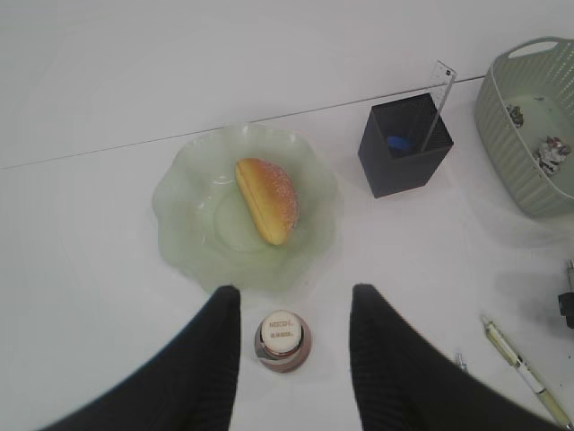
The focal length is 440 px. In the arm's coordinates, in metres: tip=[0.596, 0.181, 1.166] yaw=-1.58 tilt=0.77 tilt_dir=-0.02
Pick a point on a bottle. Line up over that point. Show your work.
Bottle: at (282, 339)
Spot straight below the gripper: (288, 368)
Offset right in the picture ≈ -0.005 m
Offset up in the picture ≈ 0.018 m
Picture right, in the arm's axes = (cos(yaw), sin(yaw)) = (cos(-1.58), sin(-1.58)) = (-0.009, -1.000)
Picture up, in the arm's axes = (-sin(yaw), cos(yaw)) = (1.000, -0.009)
Move = offset right × picture right + offset up × picture up = -0.005 × (-0.009, -1.000) + 0.018 × (1.000, -0.009) = (0.018, 0.005) m
Target = tip + move = (0.596, 0.181) + (0.018, 0.005) = (0.614, 0.186) m
Distance to move = √(0.018² + 0.005²) = 0.019 m
Lined up before moving (within 0.02 m)? 0.019 < 0.02, so yes
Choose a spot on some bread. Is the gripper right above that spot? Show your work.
Bread: at (266, 200)
Spot straight below the gripper: (288, 368)
Offset right in the picture ≈ -0.027 m
Offset up in the picture ≈ 0.180 m
Picture right, in the arm's axes = (cos(yaw), sin(yaw)) = (cos(-1.58), sin(-1.58)) = (-0.009, -1.000)
Picture up, in the arm's axes = (-sin(yaw), cos(yaw)) = (1.000, -0.009)
Move = offset right × picture right + offset up × picture up = -0.027 × (-0.009, -1.000) + 0.180 × (1.000, -0.009) = (0.180, 0.025) m
Target = tip + move = (0.596, 0.181) + (0.180, 0.025) = (0.776, 0.206) m
Distance to move = √(0.180² + 0.025²) = 0.182 m
Lined up (within 0.02 m)? 0.182 ≥ 0.02, so no
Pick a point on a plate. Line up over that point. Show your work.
Plate: at (184, 216)
Spot straight below the gripper: (288, 368)
Offset right in the picture ≈ -0.127 m
Offset up in the picture ≈ 0.172 m
Picture right, in the arm's axes = (cos(yaw), sin(yaw)) = (cos(-1.58), sin(-1.58)) = (-0.009, -1.000)
Picture up, in the arm's axes = (-sin(yaw), cos(yaw)) = (1.000, -0.009)
Move = offset right × picture right + offset up × picture up = -0.127 × (-0.009, -1.000) + 0.172 × (1.000, -0.009) = (0.173, 0.125) m
Target = tip + move = (0.596, 0.181) + (0.173, 0.125) = (0.769, 0.306) m
Distance to move = √(0.173² + 0.125²) = 0.213 m
Lined up before moving (within 0.02 m)? 0.213 ≥ 0.02, so no
